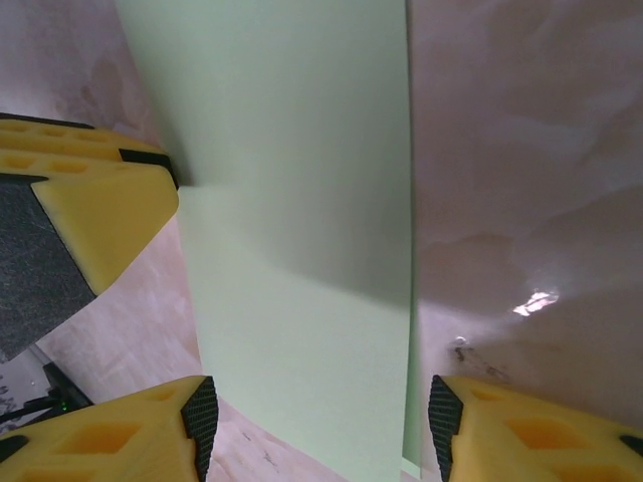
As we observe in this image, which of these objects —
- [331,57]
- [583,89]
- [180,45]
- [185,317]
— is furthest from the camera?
[185,317]

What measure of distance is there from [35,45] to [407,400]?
22.0 centimetres

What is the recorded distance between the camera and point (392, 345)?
0.341ft

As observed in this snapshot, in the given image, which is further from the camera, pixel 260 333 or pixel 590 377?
pixel 260 333

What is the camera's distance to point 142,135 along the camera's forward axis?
5.84 inches

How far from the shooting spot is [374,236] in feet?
0.312

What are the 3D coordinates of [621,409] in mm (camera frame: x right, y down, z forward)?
(55, 30, 72)

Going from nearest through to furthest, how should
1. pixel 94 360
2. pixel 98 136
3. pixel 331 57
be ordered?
pixel 331 57
pixel 98 136
pixel 94 360

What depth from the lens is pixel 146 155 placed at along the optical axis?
0.444 feet

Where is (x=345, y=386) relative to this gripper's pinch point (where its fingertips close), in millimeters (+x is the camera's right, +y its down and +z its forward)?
(7, 8, 29)

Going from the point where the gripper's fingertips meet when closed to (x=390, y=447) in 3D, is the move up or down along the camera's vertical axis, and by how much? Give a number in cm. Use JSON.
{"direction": "down", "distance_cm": 2.6}

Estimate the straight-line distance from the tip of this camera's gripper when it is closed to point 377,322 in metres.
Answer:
0.023

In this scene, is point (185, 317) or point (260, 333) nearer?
point (260, 333)

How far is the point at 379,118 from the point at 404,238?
0.027 meters

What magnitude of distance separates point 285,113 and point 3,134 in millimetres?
93

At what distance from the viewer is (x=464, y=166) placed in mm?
75

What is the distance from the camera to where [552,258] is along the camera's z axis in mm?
71

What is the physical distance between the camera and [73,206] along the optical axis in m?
0.099

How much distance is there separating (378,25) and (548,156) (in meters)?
0.040

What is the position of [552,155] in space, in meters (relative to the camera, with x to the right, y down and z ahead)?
(0.038, -0.015, 0.065)

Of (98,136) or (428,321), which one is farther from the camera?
(98,136)

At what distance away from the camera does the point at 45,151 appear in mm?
124

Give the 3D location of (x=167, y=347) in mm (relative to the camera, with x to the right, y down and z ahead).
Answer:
(-82, 54, 208)

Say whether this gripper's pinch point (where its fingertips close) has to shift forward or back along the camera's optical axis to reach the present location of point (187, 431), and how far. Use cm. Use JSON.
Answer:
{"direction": "back", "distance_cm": 1.7}

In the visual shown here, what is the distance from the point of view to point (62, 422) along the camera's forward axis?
0.226 feet
